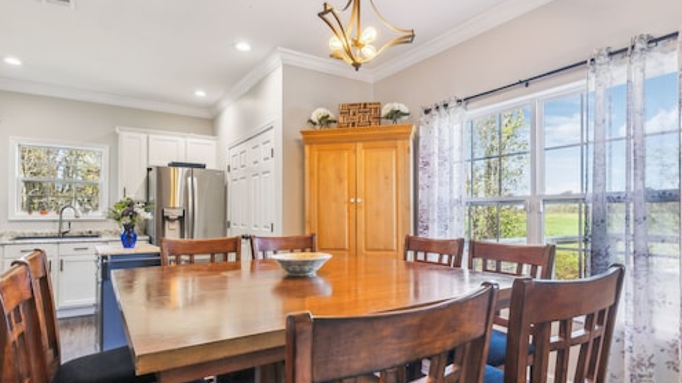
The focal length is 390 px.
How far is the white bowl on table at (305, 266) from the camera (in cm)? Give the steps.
Endpoints: (271, 257), (331, 257)
Actual span: about 24.9 cm
Apparent span = 331 - 271 = 60 px
Distance from the camera = focal length * actual span / apparent span = 390 * 24.9 / 60 = 161.8 cm
